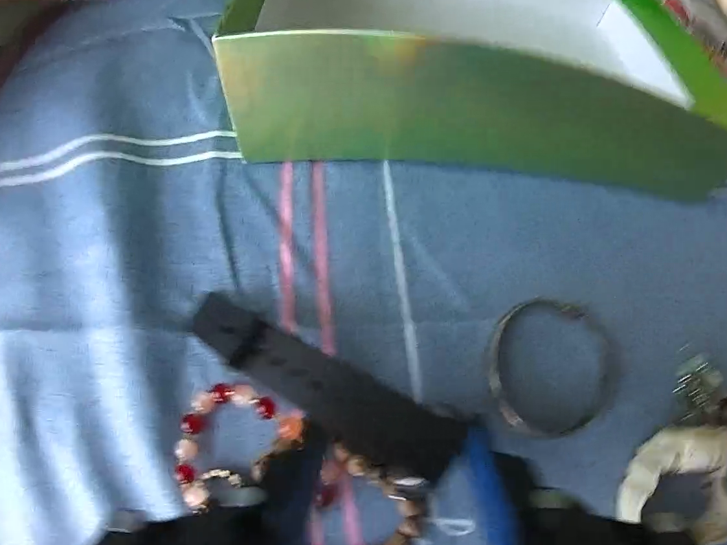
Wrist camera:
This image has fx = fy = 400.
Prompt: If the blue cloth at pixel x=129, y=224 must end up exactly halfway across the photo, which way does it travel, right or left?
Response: Right

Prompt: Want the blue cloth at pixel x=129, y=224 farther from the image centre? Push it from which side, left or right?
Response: Right

